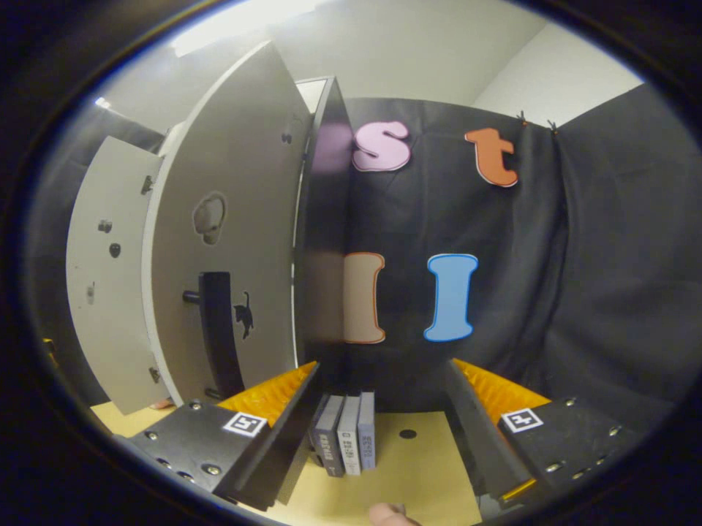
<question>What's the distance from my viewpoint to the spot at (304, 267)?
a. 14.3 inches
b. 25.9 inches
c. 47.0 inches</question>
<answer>a</answer>
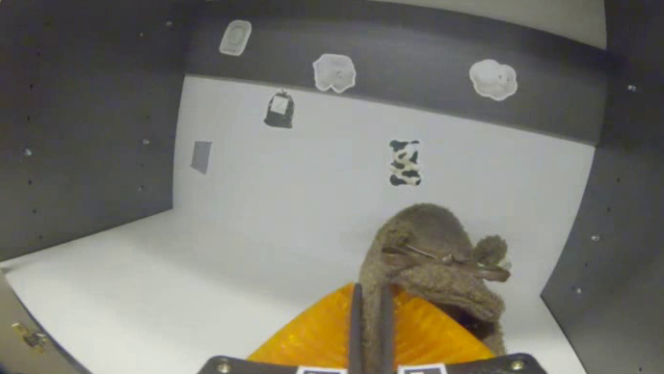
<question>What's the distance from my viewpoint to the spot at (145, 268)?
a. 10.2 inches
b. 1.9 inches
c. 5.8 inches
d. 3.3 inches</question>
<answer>a</answer>
